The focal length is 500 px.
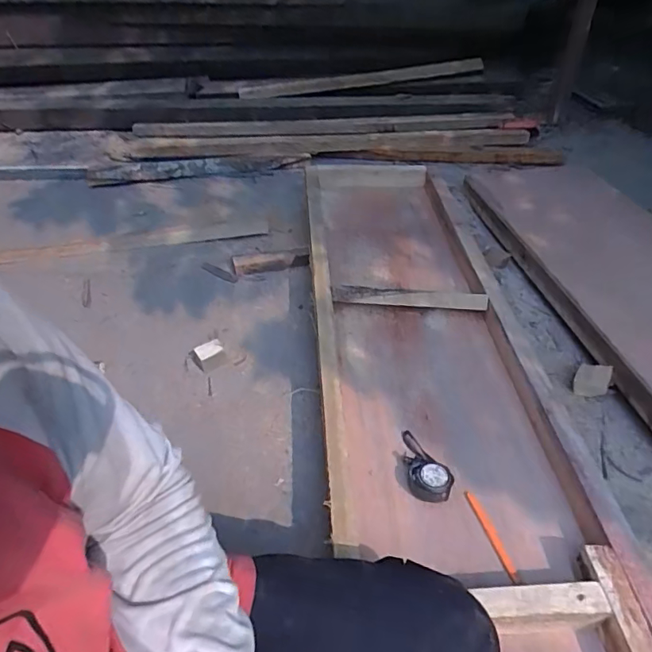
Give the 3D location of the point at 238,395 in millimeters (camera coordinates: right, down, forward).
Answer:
(-172, 136, 983)

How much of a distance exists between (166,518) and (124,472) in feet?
0.170

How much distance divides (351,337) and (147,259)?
1.940 feet

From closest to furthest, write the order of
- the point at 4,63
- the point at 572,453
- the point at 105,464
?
1. the point at 105,464
2. the point at 572,453
3. the point at 4,63

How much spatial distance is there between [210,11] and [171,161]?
701 mm

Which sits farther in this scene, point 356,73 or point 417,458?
point 356,73

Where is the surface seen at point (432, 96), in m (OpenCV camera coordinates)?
(0.409, -0.881, 1.880)

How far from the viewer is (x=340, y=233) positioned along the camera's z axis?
51.05 inches

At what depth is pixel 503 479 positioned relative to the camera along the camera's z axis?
2.585 feet

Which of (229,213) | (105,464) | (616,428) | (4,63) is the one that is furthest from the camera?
(4,63)

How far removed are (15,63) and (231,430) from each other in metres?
1.768

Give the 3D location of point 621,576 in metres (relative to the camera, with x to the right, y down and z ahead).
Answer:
(0.374, 0.318, 0.628)

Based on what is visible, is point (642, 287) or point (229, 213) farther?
point (229, 213)

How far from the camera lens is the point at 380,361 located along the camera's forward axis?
3.197ft

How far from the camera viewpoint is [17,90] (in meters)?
1.863

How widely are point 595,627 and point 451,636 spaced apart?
0.290 meters

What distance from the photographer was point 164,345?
42.23 inches

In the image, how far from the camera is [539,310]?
1146 mm

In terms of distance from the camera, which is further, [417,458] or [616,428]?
[616,428]

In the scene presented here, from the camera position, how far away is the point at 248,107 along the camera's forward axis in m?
1.832

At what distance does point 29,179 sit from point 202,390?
1.132 m

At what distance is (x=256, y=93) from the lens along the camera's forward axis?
1.898 m

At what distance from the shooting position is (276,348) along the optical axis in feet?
3.562
